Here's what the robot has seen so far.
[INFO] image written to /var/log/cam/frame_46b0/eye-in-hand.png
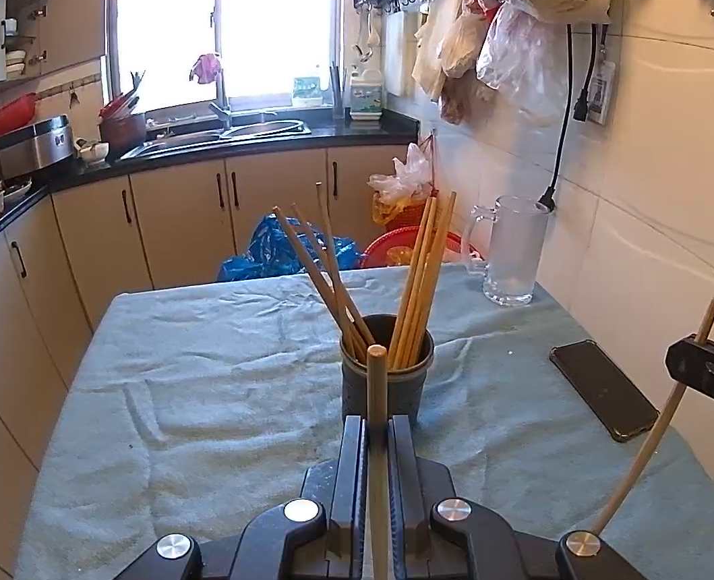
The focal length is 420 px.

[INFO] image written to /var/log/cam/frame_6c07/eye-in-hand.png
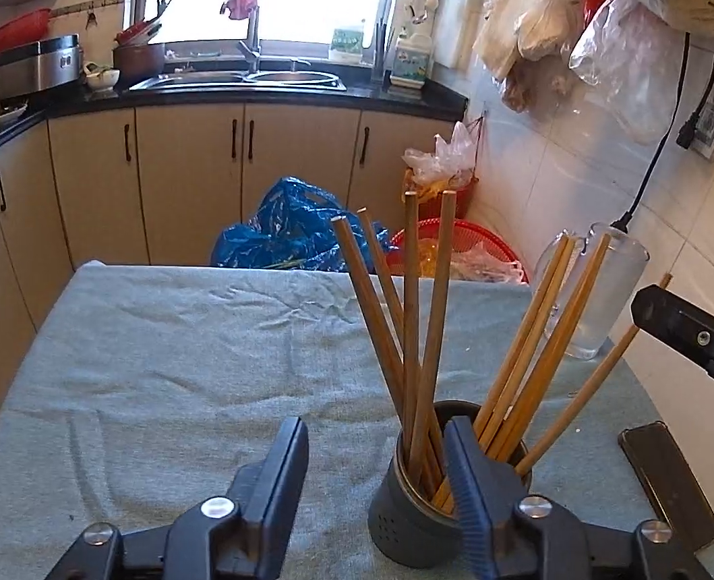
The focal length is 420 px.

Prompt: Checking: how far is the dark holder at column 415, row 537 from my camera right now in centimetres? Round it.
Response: Around 21 centimeters.

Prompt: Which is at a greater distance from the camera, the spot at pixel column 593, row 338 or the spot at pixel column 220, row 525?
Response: The spot at pixel column 593, row 338, it's more distant.

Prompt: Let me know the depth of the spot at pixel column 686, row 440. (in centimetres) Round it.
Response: 44 centimeters from the camera.

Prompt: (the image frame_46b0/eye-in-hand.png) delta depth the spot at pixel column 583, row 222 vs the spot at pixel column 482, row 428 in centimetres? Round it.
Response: Around 29 centimeters, I think.

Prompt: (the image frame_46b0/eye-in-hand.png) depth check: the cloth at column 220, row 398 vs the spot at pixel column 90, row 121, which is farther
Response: The farther one is the spot at pixel column 90, row 121.

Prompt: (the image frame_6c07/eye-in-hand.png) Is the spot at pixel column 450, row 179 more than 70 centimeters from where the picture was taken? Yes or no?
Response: Yes.

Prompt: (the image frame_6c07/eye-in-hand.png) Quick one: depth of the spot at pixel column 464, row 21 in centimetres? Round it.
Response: The spot at pixel column 464, row 21 sits about 116 centimeters away.

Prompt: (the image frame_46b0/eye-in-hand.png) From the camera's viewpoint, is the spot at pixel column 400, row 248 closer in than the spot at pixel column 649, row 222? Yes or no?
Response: No.

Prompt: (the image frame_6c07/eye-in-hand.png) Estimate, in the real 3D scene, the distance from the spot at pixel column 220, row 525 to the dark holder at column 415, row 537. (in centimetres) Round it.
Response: Looks like 18 centimeters.

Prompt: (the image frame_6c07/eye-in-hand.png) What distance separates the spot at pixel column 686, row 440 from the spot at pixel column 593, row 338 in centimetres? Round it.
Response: Close to 26 centimeters.

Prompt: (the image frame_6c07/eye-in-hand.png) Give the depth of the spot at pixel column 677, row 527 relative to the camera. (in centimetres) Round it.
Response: Somewhere near 25 centimeters.

